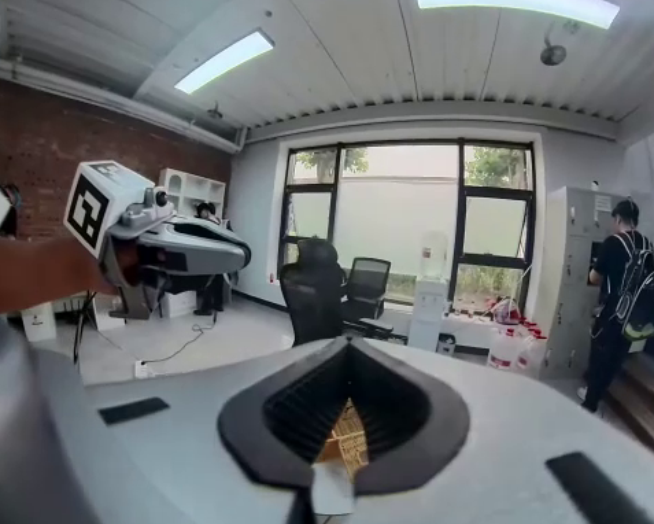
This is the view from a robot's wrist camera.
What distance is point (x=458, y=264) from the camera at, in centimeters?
About 226.1 cm from the camera.
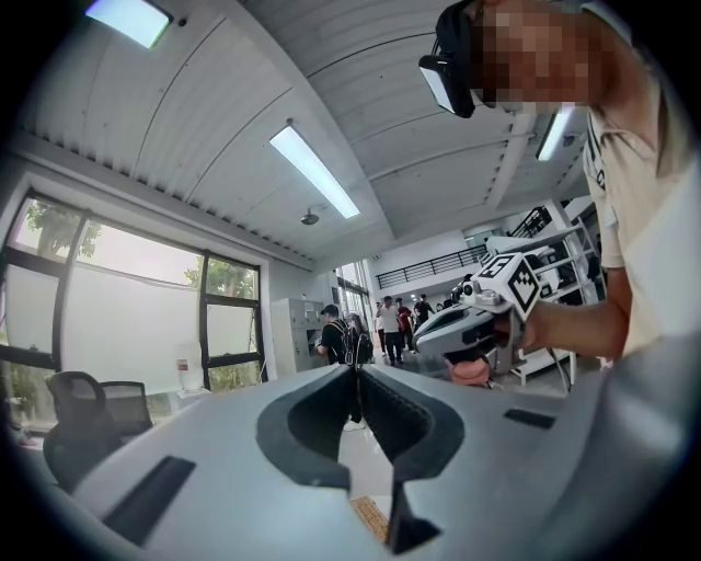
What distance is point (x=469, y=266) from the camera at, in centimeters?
About 435.3 cm from the camera.
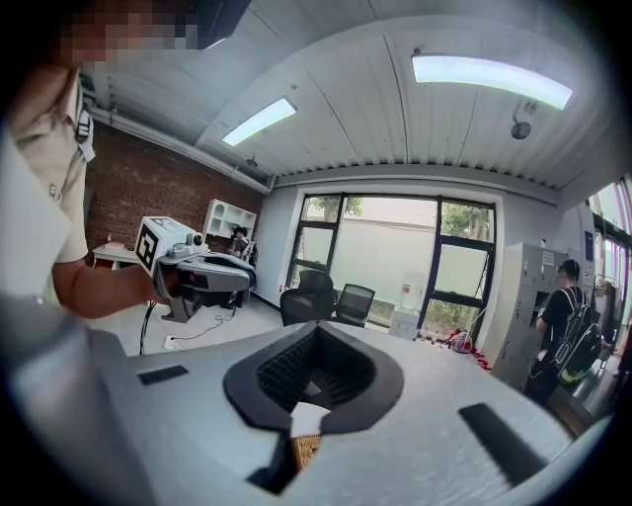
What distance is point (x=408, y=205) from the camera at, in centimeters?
About 228.7 cm from the camera.
